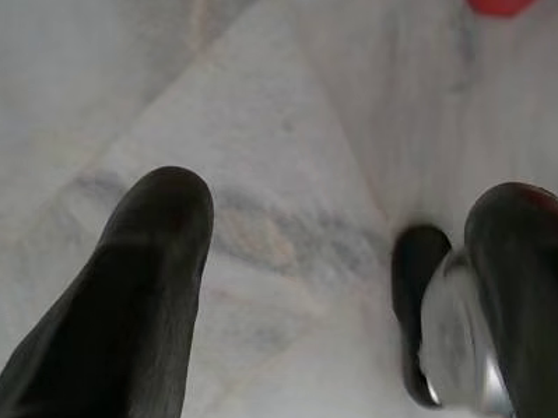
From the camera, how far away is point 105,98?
26.25 inches

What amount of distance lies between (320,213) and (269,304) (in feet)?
0.394

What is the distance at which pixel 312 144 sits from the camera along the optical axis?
0.631m

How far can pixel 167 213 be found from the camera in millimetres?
90

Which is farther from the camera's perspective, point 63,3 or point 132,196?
point 63,3

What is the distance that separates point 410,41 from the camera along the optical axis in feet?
1.980

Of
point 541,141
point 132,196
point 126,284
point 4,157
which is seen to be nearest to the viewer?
point 126,284

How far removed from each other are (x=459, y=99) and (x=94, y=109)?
41.6 centimetres

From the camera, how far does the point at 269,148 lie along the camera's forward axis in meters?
0.640

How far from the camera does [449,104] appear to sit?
0.603 m

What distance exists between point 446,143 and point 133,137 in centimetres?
35.6

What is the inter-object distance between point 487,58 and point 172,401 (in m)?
0.596

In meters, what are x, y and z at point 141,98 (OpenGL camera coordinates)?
(-0.158, 0.128, -0.659)

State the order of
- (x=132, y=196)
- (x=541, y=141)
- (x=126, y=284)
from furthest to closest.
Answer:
1. (x=541, y=141)
2. (x=132, y=196)
3. (x=126, y=284)

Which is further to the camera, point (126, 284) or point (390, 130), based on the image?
point (390, 130)

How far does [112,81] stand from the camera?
0.664m

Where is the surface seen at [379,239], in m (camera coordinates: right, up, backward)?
(0.111, -0.033, -0.629)

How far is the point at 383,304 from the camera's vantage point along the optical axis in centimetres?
63.3

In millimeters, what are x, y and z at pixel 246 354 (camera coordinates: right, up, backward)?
(-37, -167, -664)

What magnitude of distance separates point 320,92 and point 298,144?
0.062 metres

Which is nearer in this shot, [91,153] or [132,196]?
[132,196]

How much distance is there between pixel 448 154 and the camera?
60.9 cm

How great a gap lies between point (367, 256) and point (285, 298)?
0.340 feet
